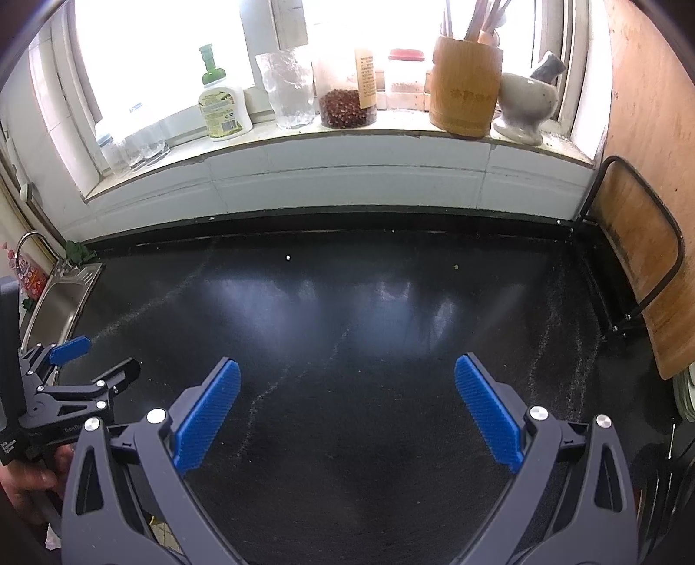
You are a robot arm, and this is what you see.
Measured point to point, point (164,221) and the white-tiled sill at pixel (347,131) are 43 cm apart.
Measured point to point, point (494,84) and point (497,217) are 22 cm apart.
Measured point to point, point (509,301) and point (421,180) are 22 cm apart.
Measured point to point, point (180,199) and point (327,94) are 33 cm apart.
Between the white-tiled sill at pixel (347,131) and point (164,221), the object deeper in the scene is point (164,221).
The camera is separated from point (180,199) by 41 cm.
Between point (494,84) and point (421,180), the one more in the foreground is point (494,84).
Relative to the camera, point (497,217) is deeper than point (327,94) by 8 cm.
